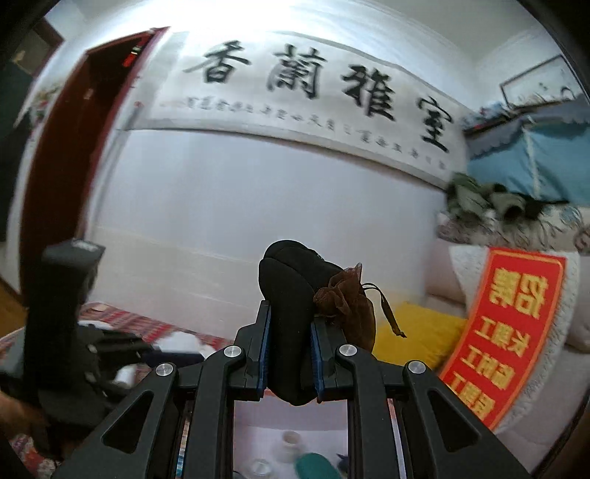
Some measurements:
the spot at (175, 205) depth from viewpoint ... 33.5 in
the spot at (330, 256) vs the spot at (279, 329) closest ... The spot at (279, 329)
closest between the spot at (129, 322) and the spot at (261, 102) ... The spot at (129, 322)
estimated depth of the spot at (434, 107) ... 37.2 in
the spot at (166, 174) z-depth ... 33.4 in
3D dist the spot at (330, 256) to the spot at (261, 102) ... 29.1 in
